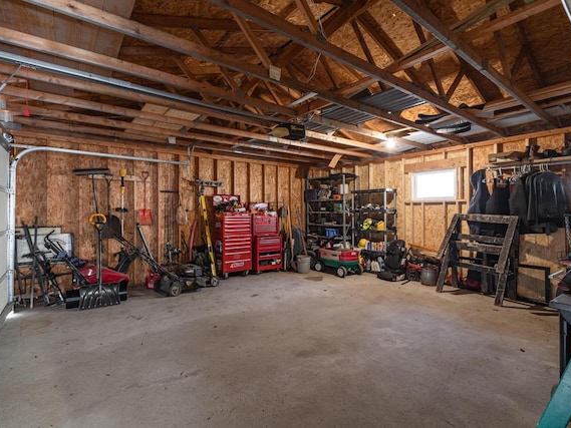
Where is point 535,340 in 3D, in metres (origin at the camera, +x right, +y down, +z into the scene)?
(2.66, 1.35, 3.19)

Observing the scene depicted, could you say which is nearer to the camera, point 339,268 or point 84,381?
point 84,381

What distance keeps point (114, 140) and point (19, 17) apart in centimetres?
349

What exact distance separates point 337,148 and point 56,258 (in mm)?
5503

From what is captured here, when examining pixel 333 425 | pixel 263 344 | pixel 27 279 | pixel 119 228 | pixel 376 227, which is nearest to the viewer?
pixel 333 425

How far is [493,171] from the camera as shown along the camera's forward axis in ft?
16.8

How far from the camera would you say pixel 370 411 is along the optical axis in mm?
2009

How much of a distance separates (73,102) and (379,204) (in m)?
6.13

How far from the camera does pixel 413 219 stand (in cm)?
645

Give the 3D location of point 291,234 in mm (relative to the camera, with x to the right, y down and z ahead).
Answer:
(147, 503, 7320)

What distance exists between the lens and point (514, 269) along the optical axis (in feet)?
15.7

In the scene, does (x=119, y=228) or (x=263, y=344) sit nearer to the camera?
(x=263, y=344)

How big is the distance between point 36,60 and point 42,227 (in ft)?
11.1

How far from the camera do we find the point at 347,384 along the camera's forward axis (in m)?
2.32

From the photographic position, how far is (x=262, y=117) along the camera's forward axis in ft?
12.5

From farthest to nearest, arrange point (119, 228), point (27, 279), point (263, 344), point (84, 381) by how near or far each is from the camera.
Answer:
1. point (119, 228)
2. point (27, 279)
3. point (263, 344)
4. point (84, 381)

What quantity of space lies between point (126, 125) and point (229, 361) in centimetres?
356

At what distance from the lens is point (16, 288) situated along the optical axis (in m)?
4.51

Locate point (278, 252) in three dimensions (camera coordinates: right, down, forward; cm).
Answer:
(-17, 89, 677)

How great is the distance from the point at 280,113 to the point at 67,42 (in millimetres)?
2416

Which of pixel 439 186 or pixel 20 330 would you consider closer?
pixel 20 330

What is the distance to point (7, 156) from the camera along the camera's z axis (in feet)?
13.4

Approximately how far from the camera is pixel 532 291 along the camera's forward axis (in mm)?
4696
